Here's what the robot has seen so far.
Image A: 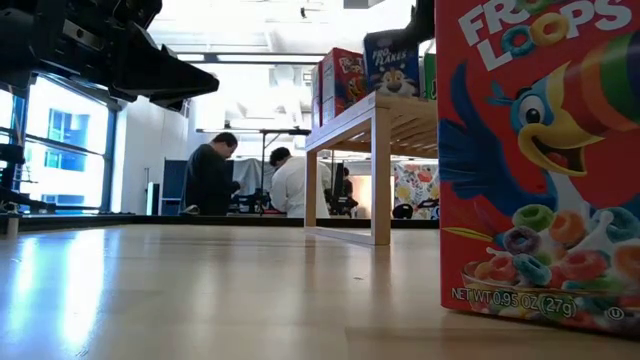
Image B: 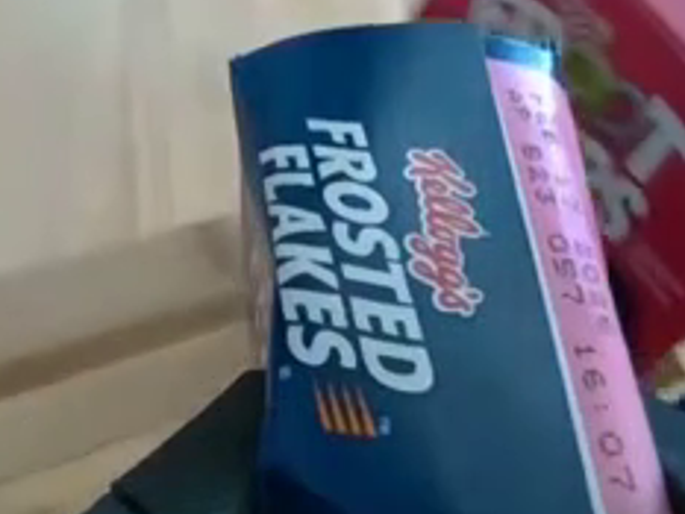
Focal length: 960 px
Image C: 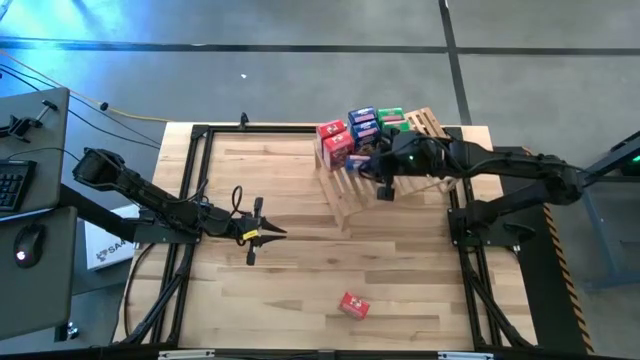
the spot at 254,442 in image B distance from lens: 0.09 m.
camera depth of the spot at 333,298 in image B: 0.09 m.
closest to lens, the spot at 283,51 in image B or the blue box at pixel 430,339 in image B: The blue box at pixel 430,339 in image B.
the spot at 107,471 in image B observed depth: 0.20 m.
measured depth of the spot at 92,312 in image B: 0.22 m.
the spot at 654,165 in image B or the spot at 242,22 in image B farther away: The spot at 242,22 in image B.
